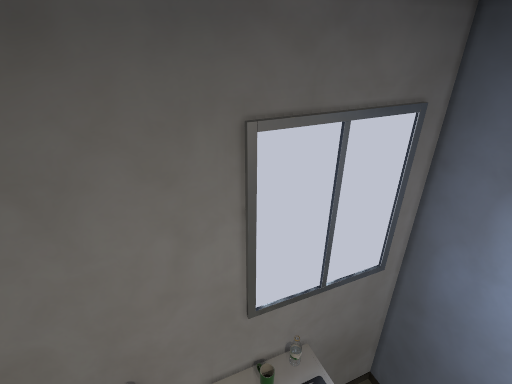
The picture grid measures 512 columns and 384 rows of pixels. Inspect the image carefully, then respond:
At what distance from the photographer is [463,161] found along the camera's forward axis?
1.451 meters

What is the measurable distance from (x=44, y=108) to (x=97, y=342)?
3.028 ft

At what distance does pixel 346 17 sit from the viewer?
1064mm

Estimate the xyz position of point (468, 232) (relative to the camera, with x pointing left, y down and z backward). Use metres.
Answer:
(-1.035, 0.197, -1.492)

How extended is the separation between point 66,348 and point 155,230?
1.938ft

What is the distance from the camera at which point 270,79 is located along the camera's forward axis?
104.8cm

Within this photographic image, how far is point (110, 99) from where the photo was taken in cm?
87.7

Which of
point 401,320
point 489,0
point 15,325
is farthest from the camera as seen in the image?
point 401,320

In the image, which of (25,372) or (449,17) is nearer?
(25,372)

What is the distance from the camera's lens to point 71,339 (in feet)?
3.842

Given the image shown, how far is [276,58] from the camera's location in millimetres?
1025

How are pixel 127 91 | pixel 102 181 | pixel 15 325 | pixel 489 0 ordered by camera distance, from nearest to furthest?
1. pixel 127 91
2. pixel 102 181
3. pixel 15 325
4. pixel 489 0

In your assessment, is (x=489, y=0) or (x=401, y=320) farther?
(x=401, y=320)

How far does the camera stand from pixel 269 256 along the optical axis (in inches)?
55.42

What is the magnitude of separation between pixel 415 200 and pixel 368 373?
156.5cm

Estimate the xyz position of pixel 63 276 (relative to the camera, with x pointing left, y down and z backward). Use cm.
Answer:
(65.9, 28.9, -104.9)

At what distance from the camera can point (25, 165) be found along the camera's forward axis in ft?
2.827

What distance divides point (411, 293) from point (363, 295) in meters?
0.294

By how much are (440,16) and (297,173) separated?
0.845m

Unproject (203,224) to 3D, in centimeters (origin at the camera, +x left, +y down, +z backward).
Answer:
(20.4, 12.6, -119.1)

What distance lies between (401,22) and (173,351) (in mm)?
1694

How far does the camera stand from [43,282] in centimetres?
102.9

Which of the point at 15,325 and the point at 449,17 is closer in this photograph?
the point at 15,325
